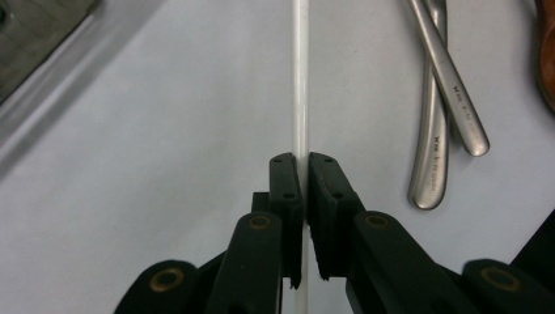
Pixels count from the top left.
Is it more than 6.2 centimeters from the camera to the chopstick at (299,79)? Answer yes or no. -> Yes.
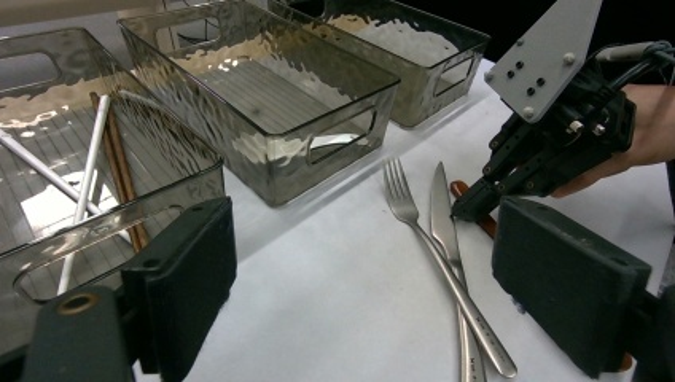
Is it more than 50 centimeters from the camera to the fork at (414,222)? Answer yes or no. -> No.
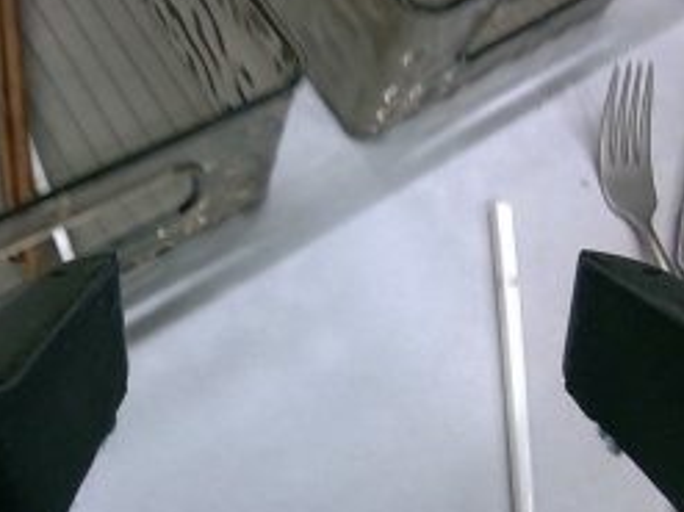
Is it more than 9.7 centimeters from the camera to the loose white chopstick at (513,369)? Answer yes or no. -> Yes.
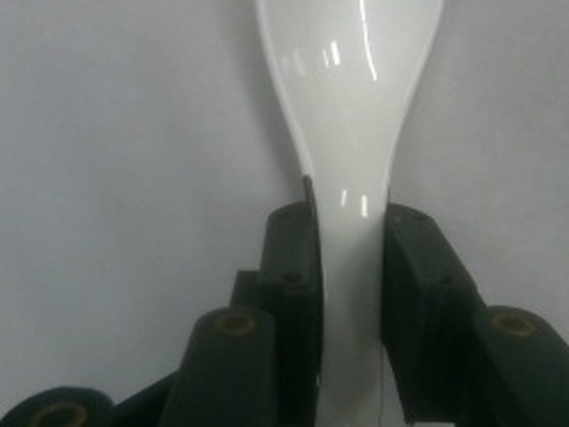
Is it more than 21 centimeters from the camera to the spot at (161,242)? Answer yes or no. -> No.
